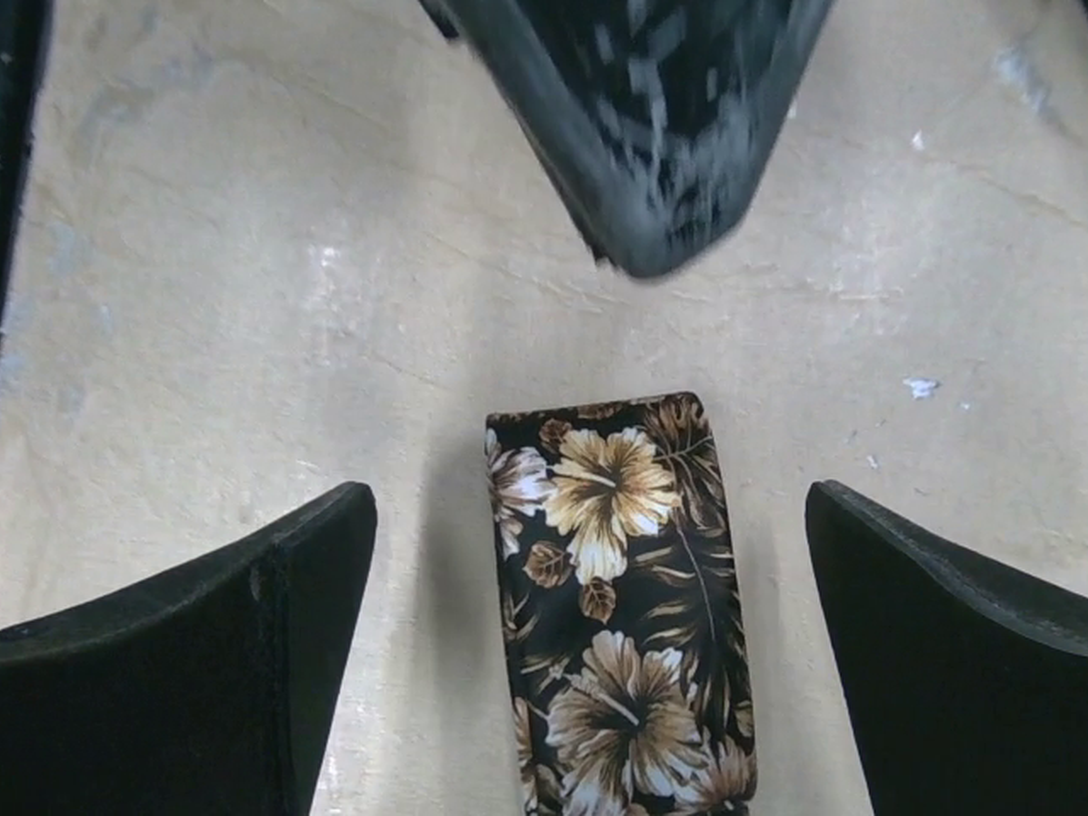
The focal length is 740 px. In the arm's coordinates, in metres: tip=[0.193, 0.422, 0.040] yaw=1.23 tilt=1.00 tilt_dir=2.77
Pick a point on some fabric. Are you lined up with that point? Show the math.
Fabric: at (629, 689)
Going straight down, the gripper lands at: (589, 495)
Offset right in the picture ≈ 0.007 m
Offset up in the picture ≈ -0.035 m
Picture right, in the arm's axes = (cos(yaw), sin(yaw)) = (cos(1.23), sin(1.23)) = (0.334, 0.942)
Picture up, in the arm's axes = (-sin(yaw), cos(yaw)) = (-0.942, 0.334)
Move = offset right · picture right + offset up · picture up = 0.007 · (0.334, 0.942) + (-0.035) · (-0.942, 0.334) = (0.035, -0.005) m
Goal = tip + move = (0.193, 0.422) + (0.035, -0.005) = (0.228, 0.417) m
Distance to move = √(0.035² + (-0.005)²) = 0.035 m
Lined up (within 0.02 m)? 0.035 ≥ 0.02, so no
